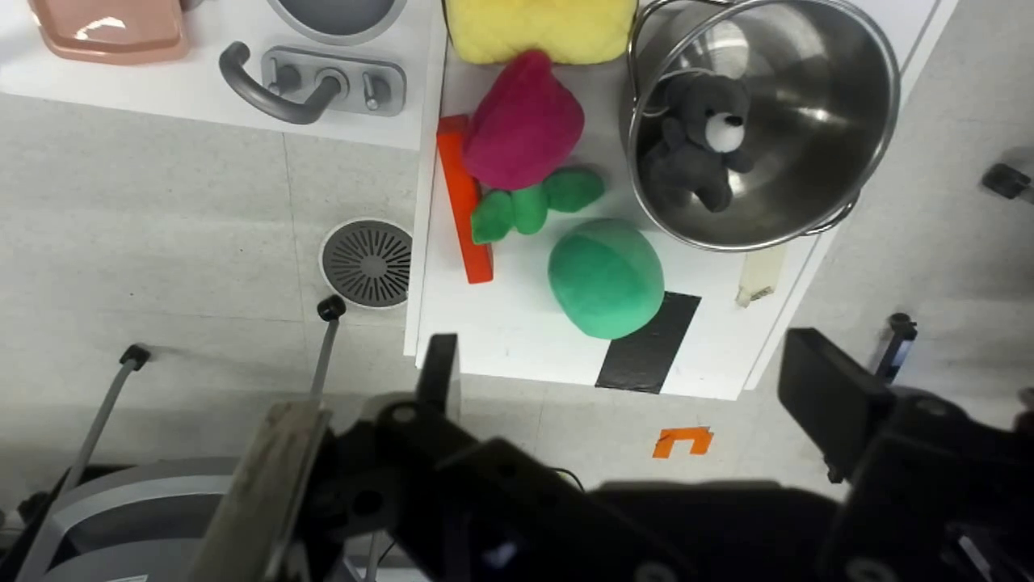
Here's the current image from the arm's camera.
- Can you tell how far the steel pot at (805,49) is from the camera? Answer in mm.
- 290 mm.
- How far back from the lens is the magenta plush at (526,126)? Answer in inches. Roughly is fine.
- 11 in.
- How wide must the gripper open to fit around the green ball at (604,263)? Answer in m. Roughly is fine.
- 0.06 m.
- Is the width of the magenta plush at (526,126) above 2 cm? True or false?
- True.
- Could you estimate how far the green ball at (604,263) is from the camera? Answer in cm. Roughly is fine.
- 32 cm.
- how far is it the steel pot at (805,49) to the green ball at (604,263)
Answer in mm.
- 143 mm.
